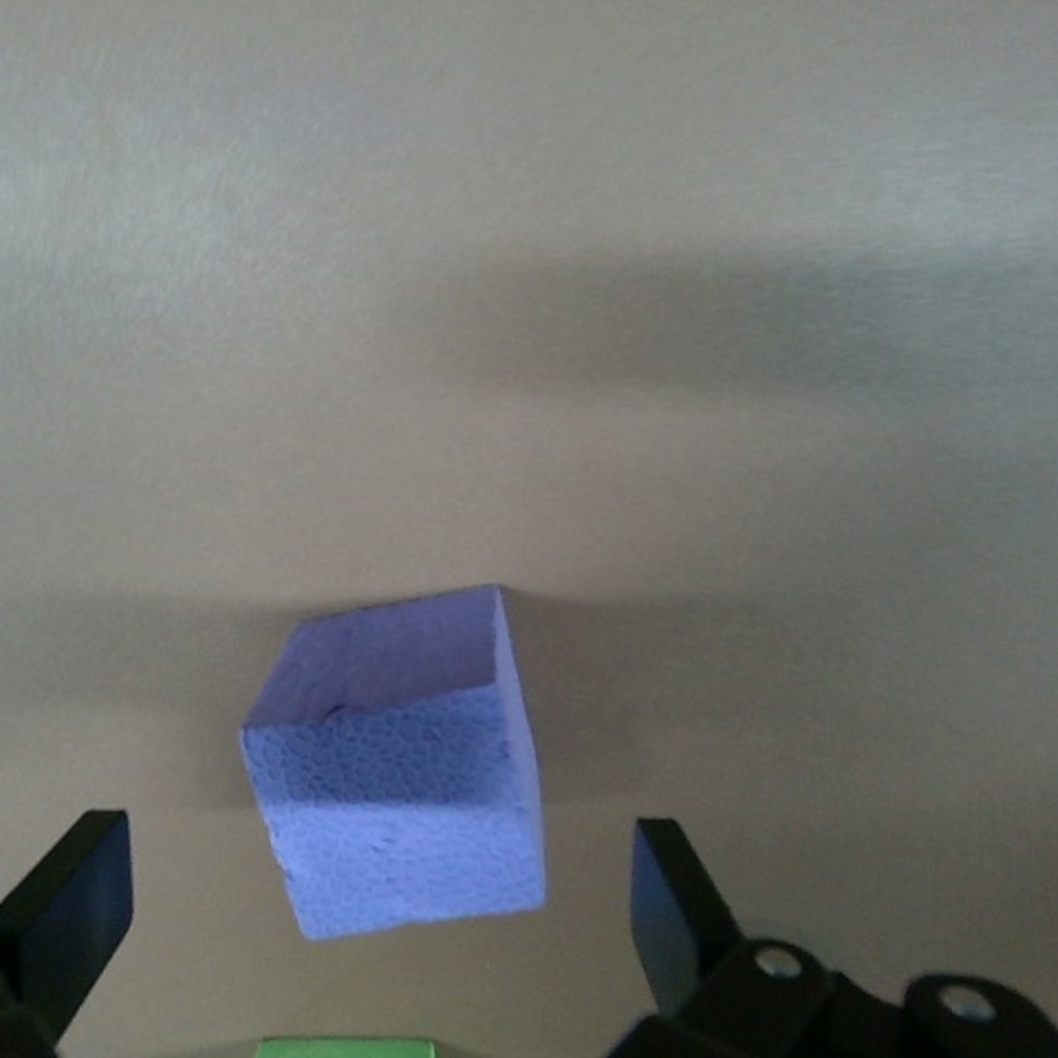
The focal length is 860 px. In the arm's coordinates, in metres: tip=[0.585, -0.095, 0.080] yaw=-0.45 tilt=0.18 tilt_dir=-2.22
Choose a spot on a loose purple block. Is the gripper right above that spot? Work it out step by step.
Loose purple block: pixel (397, 772)
Going straight down, the gripper lands at: (394, 788)
Error right in the picture ≈ 0.001 m
Error up in the picture ≈ 0.004 m
Picture right, in the arm's axes = (cos(yaw), sin(yaw)) = (cos(-0.45), sin(-0.45)) = (0.900, -0.435)
Picture up, in the arm's axes = (-sin(yaw), cos(yaw)) = (0.435, 0.900)
Move = error right × picture right + error up × picture up = 0.001 × (0.900, -0.435) + 0.004 × (0.435, 0.900) = (0.003, 0.003) m
Target = tip + move = (0.585, -0.095) + (0.003, 0.003) = (0.588, -0.092) m
Length of the move = √(0.003² + 0.003²) = 0.004 m
Lined up (within 0.02 m)? 0.004 < 0.02, so yes
